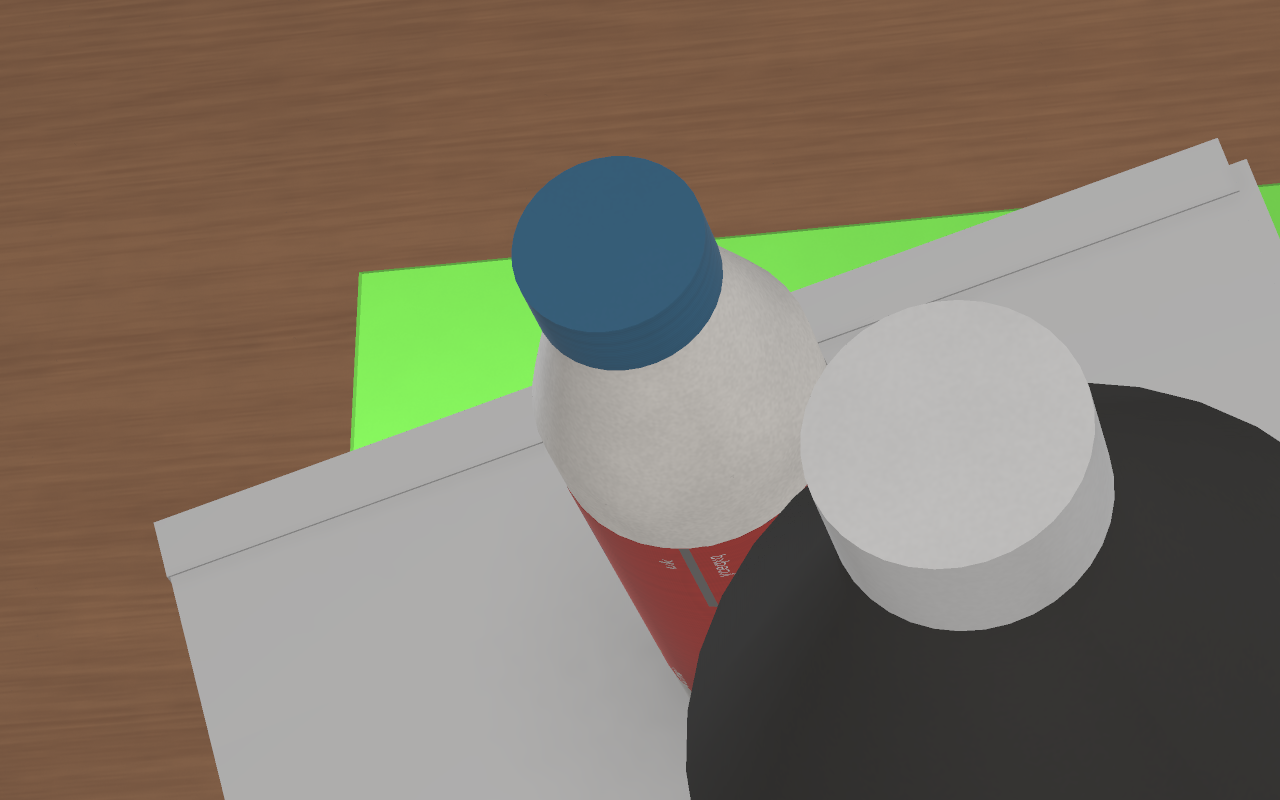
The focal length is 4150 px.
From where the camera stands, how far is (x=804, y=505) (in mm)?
479

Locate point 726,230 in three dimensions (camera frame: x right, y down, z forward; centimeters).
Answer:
(5.1, -10.0, 243.7)

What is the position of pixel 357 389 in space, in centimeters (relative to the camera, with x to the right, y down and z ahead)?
(-10.5, -0.4, 154.5)

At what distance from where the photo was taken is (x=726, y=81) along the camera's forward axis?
2.482 m

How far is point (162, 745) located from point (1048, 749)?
1965 mm

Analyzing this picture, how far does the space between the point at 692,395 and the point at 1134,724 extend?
0.206m

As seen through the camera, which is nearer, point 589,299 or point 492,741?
point 589,299

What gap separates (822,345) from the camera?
2.557ft

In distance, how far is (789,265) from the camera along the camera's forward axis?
60.12 inches

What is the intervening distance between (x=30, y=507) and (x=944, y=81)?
0.597 metres

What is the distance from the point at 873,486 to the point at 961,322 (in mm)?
20

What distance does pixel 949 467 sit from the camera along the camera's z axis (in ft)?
1.363

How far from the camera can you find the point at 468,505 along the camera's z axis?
781 millimetres

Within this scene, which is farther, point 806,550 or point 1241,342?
point 1241,342

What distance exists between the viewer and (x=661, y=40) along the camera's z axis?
8.219 feet

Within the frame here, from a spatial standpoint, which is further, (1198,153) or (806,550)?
(1198,153)

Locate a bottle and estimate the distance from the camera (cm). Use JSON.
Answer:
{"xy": [662, 385], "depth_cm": 63.5}

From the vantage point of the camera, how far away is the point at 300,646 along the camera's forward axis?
0.776m
